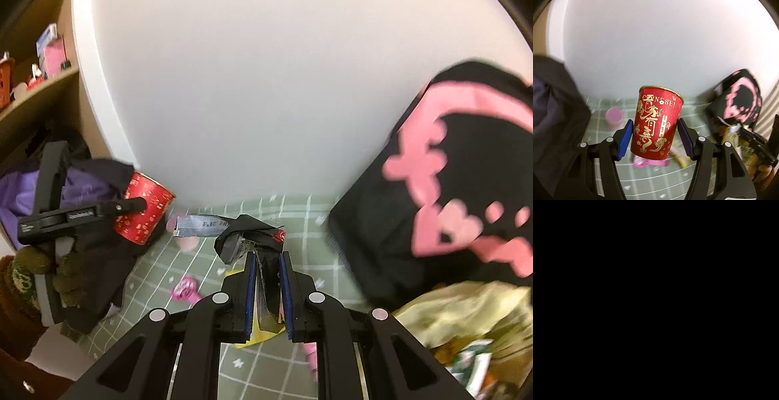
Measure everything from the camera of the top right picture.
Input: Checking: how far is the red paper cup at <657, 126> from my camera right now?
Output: approximately 9.9 cm
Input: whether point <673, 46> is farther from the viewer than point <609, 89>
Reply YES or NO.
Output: NO
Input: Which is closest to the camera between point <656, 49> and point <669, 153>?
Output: point <656, 49>
